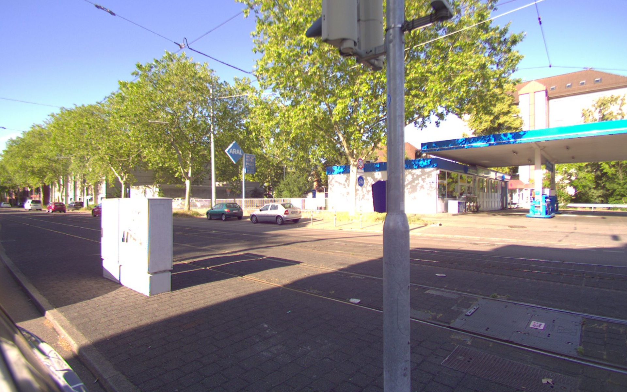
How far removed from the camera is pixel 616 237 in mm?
11733

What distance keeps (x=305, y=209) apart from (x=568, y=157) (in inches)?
874

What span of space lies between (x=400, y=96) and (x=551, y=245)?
459 inches

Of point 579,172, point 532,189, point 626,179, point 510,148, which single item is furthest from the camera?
point 532,189

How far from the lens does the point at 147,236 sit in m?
4.63

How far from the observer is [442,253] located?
26.6 feet

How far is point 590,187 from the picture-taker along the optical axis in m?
42.6

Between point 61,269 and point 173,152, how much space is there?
105 feet

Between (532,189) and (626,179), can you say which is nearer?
(626,179)

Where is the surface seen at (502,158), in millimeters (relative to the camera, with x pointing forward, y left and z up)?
(26892, -15997, 2939)

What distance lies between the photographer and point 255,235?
12.9m

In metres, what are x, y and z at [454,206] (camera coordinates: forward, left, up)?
(23.47, -10.50, -0.83)

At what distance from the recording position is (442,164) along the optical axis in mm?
23375

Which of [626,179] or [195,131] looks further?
[626,179]

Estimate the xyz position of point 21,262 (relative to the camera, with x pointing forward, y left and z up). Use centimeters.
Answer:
(760, 670, -154)

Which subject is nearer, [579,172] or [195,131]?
[195,131]

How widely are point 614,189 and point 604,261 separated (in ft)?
134

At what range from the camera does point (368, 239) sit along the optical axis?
11.9 meters

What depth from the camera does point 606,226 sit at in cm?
1518

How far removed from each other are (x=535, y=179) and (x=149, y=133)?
5270cm

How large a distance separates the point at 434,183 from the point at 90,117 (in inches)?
1682

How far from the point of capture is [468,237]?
1373 cm

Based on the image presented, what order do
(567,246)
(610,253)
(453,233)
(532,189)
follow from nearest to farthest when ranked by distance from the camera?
1. (610,253)
2. (567,246)
3. (453,233)
4. (532,189)
